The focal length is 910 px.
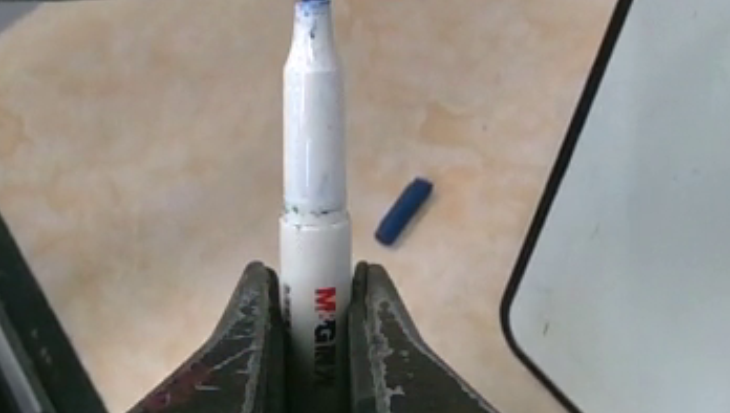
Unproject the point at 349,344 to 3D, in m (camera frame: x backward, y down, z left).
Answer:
(-0.120, 0.018, 0.002)

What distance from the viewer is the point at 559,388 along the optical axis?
0.40m

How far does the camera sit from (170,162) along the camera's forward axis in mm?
567

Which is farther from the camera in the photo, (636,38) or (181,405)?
(636,38)

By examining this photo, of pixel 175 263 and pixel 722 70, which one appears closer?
pixel 722 70

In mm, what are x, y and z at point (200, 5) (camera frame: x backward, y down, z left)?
(-636, -143, 117)

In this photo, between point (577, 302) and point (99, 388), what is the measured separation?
267 millimetres

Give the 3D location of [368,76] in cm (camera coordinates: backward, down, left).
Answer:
(-56.0, -8.1, -0.2)

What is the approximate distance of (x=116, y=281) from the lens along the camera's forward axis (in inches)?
20.92

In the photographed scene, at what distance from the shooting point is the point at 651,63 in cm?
32.5

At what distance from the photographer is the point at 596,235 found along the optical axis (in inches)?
14.37

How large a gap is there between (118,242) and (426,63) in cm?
21.6

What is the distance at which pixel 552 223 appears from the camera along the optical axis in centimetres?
38.2

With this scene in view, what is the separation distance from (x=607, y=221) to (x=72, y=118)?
0.40 meters

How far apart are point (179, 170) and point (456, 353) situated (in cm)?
21.6

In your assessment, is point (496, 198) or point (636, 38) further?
point (496, 198)

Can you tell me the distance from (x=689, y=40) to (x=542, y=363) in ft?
0.54

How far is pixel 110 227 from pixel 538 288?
0.28 meters

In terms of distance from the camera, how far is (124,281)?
20.87 inches

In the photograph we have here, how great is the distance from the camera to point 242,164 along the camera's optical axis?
21.70 inches

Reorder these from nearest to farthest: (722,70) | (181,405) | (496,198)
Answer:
(181,405) < (722,70) < (496,198)

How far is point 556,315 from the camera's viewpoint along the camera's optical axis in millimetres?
394

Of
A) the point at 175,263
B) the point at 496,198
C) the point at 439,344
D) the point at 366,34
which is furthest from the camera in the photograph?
the point at 366,34
